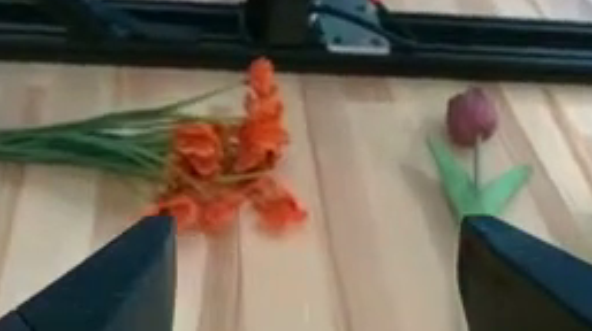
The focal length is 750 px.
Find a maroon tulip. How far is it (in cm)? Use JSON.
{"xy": [471, 120], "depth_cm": 52.0}
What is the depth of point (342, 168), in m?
0.50
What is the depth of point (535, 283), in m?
0.08
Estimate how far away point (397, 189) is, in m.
0.49
